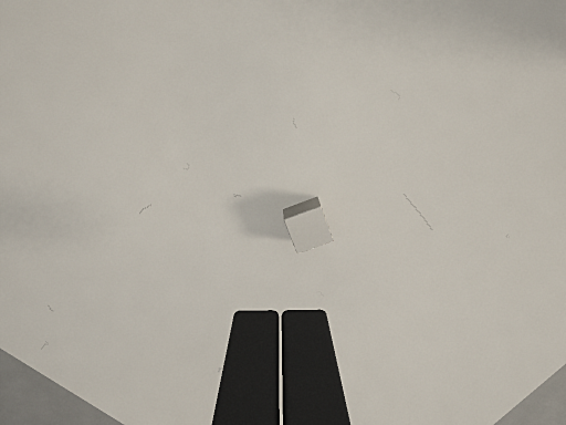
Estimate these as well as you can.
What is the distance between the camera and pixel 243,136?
181 mm, roughly.

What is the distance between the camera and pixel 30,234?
193 mm, roughly.

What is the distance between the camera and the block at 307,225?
174 mm, roughly.

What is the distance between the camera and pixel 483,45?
170 mm, roughly.

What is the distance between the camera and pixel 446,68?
173 mm, roughly.

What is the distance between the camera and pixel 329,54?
171 mm, roughly.

